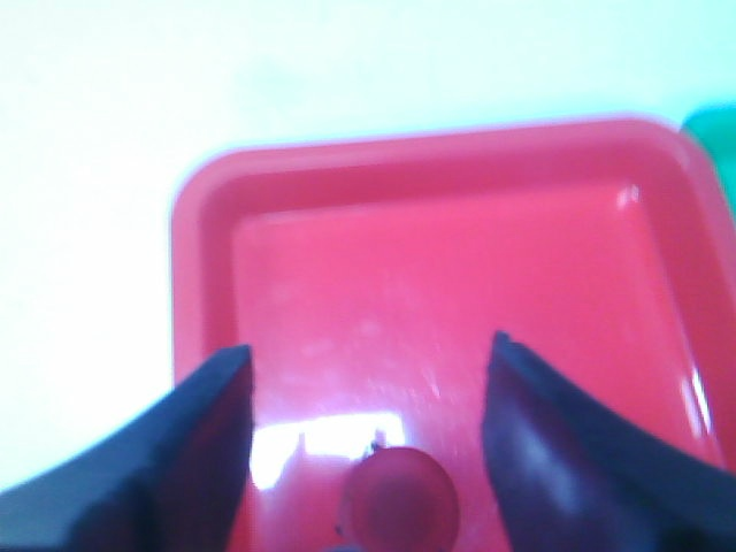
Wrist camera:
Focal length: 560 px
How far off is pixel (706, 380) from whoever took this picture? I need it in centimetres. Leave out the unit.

26.7

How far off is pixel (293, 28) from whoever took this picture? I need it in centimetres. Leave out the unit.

32.8

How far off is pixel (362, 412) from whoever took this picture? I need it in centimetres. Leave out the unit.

25.7

